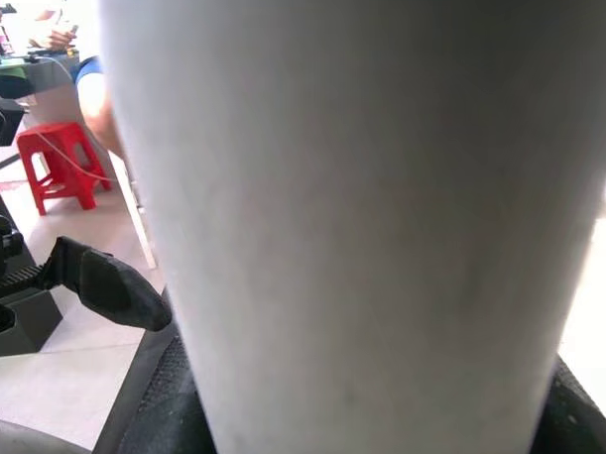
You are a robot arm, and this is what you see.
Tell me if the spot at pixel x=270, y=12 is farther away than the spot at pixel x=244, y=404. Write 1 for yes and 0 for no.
0

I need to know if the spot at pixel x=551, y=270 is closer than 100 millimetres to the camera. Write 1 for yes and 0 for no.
1

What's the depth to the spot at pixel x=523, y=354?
Approximately 56 millimetres.

